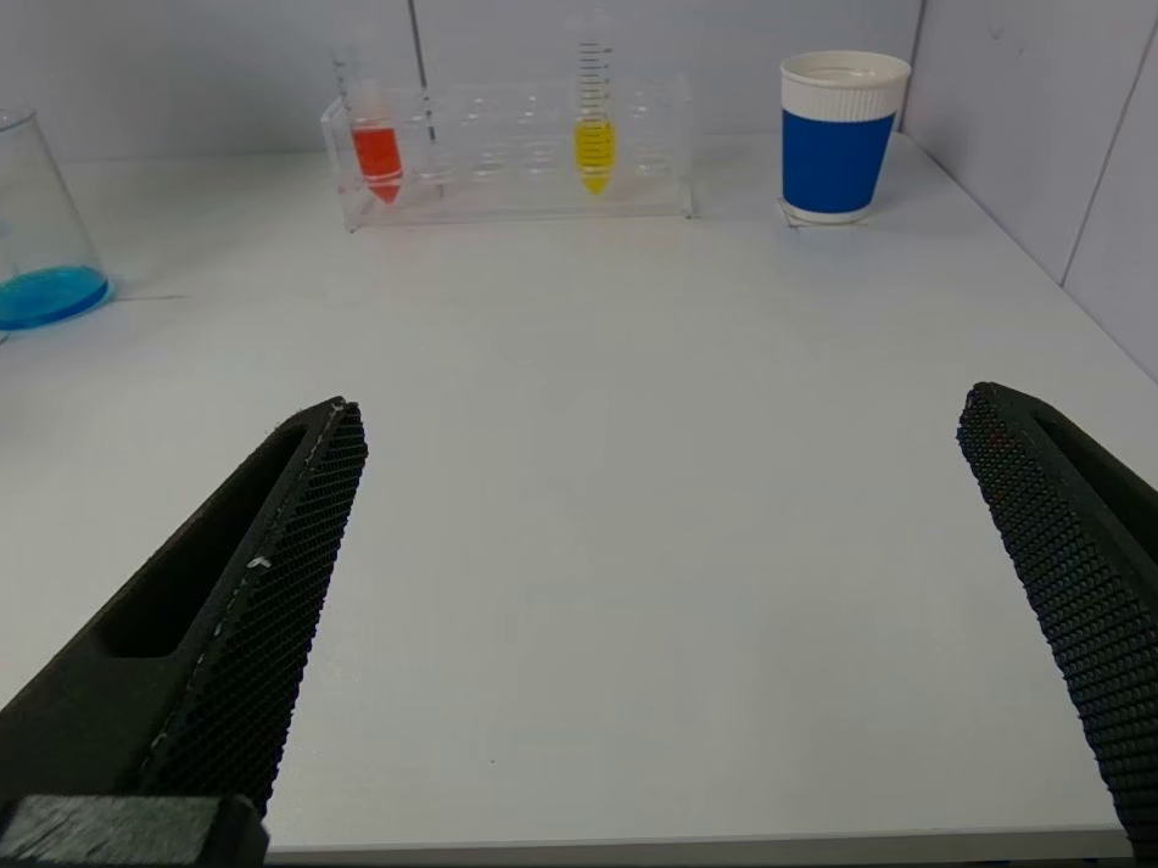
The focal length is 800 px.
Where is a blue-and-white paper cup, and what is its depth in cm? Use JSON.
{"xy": [842, 87], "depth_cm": 45.4}
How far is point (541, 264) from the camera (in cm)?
48.6
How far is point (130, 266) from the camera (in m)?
0.509
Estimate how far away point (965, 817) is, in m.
0.211
